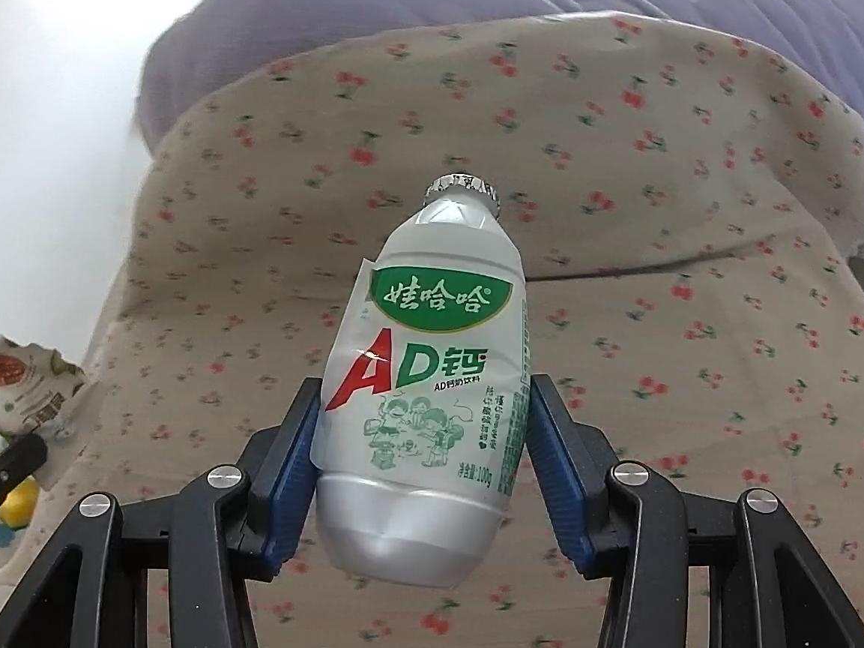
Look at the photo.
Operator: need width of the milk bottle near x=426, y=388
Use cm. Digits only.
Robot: 5.1
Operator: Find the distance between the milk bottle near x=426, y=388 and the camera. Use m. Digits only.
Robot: 0.101
